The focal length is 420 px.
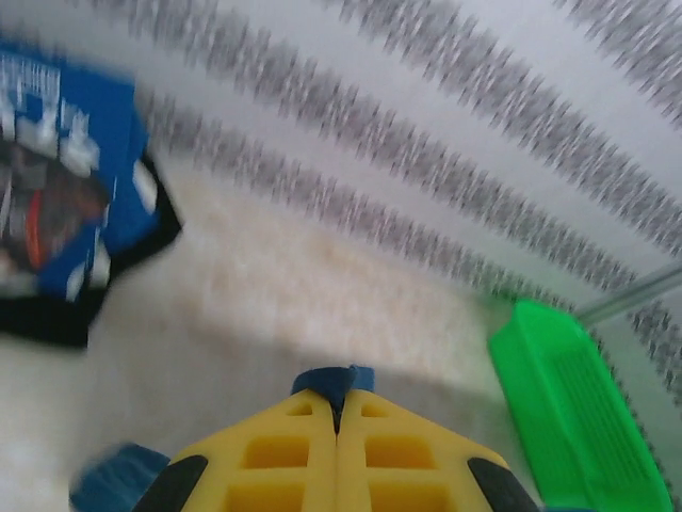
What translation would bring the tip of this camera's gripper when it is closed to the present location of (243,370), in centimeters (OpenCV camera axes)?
(-10.6, 9.5, 39.3)

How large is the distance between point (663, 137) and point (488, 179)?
235mm

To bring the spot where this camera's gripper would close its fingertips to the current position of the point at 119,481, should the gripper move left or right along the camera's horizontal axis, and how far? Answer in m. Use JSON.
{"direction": "left", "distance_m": 0.182}

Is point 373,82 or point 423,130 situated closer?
point 373,82

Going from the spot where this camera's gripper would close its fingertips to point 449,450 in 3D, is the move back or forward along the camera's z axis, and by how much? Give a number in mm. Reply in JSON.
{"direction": "back", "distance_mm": 28}

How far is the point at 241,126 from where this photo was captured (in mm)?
537

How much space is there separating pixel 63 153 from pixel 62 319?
14.8cm

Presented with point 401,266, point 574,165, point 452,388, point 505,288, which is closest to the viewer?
point 574,165

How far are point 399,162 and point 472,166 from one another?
4.26 inches

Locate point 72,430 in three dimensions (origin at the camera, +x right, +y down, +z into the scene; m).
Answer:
(-0.228, 0.149, 0.362)

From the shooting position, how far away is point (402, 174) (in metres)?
0.61

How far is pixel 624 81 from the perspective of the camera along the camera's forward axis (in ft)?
1.66

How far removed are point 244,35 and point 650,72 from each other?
1.576 ft

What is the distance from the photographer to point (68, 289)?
360 mm

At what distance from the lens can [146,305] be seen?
46.3 centimetres

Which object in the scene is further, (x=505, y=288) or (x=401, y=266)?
(x=505, y=288)

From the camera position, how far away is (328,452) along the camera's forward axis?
0.214 ft

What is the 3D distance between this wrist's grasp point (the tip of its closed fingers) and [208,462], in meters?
0.04

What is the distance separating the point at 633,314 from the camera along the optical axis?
84.4 cm

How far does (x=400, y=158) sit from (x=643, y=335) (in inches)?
25.02

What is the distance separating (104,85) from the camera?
1.301ft

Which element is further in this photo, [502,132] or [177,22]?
[502,132]

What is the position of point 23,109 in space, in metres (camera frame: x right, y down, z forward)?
(-0.263, -0.127, 0.351)

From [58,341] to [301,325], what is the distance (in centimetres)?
28.3

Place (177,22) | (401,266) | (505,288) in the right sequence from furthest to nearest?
(505,288)
(401,266)
(177,22)

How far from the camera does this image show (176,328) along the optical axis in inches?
18.45

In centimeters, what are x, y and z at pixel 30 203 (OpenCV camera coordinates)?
(-24.4, -4.5, 33.3)
